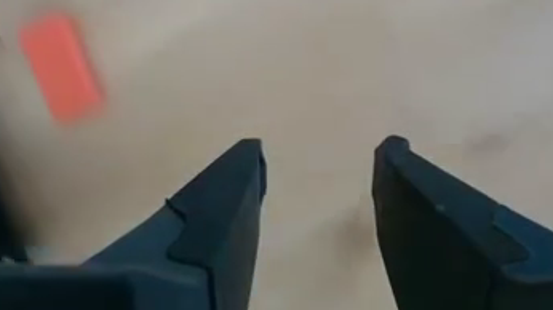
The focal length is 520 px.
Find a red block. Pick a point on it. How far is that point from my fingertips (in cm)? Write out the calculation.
Where the fingertips would meet: pixel (309, 169), depth ~ 11.0 cm
Red block: pixel (61, 66), depth ~ 30.4 cm
Forward = object depth - fingertip depth = 30.4 - 11.0 = 19.4 cm
Right of the fingertips ~ -12.8 cm
Down from the fingertips ~ -2.7 cm
Total distance = sqrt(forward**2 + right**2 + down**2) = sqrt(19.4**2 + (-12.8)**2 + (-2.7)**2) = 23.4 cm
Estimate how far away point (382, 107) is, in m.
0.297
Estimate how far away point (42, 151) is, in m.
0.315
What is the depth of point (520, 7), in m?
0.291
